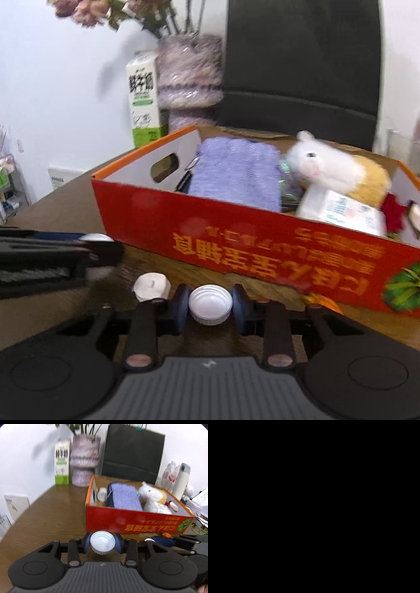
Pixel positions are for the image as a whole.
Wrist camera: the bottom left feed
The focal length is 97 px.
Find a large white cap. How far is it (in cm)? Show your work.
Position in the image: (102, 544)
Opposite edges: (102, 530), (102, 555)
Span in the image = 555 − 530 = 25 px
Actual span ≈ 3.5 cm
Depth = focal length × actual span / span in the image = 97 × 3.5 / 25 = 13.6 cm
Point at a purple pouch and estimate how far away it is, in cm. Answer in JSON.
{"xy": [125, 498], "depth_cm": 26.9}
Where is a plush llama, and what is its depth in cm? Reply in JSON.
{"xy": [150, 494], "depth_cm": 27.7}
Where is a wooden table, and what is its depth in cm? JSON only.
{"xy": [49, 515], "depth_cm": 24.3}
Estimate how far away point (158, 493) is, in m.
0.286
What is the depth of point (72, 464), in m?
0.369
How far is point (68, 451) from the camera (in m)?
0.356
